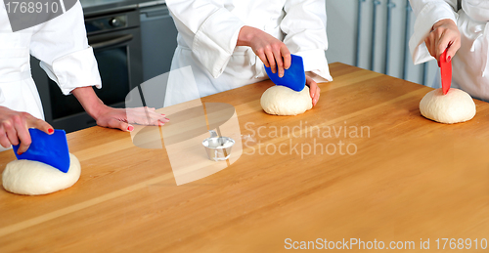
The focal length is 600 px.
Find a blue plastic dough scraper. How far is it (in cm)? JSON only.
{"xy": [47, 148], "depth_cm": 135.1}
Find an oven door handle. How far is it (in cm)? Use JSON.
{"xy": [112, 42], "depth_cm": 290.9}
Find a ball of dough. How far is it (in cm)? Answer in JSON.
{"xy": [448, 105], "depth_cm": 155.0}
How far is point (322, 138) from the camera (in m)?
1.53
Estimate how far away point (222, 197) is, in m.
1.32
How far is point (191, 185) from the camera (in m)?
1.36
